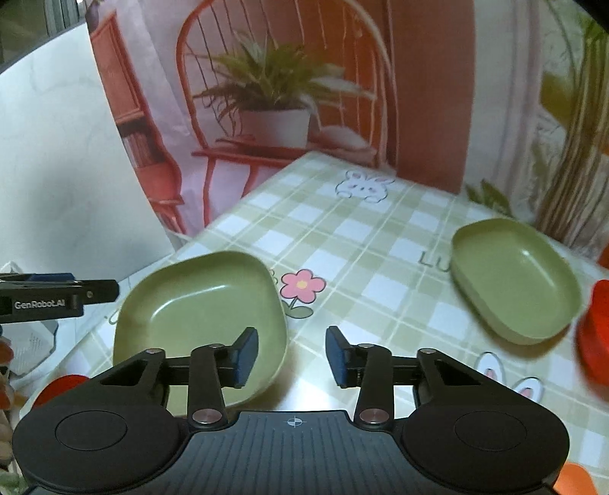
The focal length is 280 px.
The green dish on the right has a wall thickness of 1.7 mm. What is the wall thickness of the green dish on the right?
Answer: The wall thickness of the green dish on the right is 1.7 mm.
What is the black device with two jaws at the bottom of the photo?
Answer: It is a robotic or hand-held gripper with its jaws open.
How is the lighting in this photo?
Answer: The scene is evenly and fairly brightly lit, with soft shadows around the dishes.
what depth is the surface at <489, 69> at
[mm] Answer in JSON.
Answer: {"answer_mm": 229}
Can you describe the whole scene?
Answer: A black gripper reaches over a table with a checked cloth that holds shallow green dishes and some red and orange items near the edges. Behind the table is a printed backdrop showing a chair and plants, and part of another black device is visible on the left.
